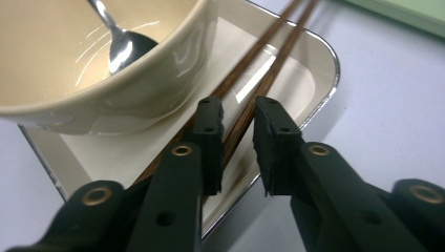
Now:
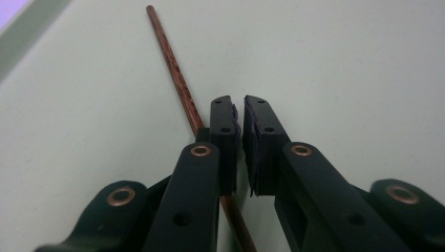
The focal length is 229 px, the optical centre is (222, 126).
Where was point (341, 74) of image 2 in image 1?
out of view
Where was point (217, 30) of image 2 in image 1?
out of view
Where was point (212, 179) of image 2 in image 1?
on the gripper
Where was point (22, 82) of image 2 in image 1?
out of view
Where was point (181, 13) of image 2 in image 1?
out of view
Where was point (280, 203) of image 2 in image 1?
on the gripper
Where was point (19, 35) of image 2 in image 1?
out of view
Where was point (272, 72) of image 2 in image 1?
out of view
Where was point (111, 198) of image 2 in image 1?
on the gripper
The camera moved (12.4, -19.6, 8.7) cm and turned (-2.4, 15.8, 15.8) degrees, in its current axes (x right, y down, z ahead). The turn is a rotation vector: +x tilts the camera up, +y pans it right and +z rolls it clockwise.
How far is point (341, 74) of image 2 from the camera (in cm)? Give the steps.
Match in image 1: out of view, so can't triangulate
Depth by eye ≈ 12.4 cm
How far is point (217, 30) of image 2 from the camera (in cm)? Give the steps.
Match in image 1: out of view, so can't triangulate
Depth by eye ≈ 13.5 cm
